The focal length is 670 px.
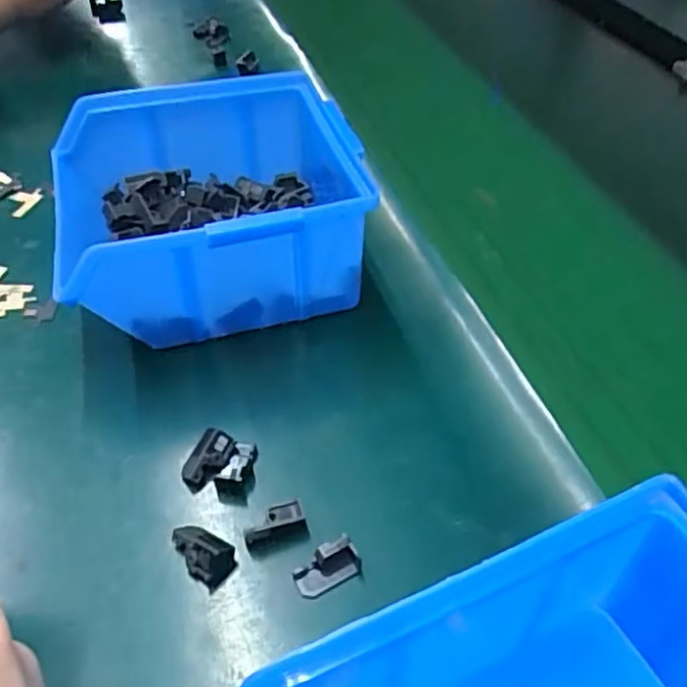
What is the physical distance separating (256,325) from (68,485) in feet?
0.33

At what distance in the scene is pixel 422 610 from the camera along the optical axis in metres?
0.15

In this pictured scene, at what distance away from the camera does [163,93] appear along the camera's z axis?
1.069 ft

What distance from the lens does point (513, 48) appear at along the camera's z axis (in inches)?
47.45

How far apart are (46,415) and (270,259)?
111 mm

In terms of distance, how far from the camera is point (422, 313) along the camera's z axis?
309mm

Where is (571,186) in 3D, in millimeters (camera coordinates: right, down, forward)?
(213, -147, 625)

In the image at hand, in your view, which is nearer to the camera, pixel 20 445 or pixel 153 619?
pixel 153 619

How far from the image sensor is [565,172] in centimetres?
61.7

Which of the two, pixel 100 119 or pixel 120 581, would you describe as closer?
pixel 120 581

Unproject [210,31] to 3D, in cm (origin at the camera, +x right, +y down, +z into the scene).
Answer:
(-10.5, -24.6, 52.5)

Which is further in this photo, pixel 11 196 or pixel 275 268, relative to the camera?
pixel 11 196

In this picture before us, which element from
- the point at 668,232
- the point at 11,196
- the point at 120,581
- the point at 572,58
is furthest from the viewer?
the point at 572,58

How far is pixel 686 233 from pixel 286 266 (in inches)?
19.33

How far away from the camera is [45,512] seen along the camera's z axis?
24.0 centimetres

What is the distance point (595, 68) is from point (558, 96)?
0.08m

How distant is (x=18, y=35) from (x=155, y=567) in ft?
1.50

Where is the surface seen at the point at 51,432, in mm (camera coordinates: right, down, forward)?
(-117, 35, 266)

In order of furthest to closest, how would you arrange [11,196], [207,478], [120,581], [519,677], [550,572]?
[11,196], [207,478], [120,581], [519,677], [550,572]

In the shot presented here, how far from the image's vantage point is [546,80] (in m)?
1.26

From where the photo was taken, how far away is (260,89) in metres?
0.34

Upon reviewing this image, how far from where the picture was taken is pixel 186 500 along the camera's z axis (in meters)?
0.24

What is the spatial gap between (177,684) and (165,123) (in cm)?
25.4
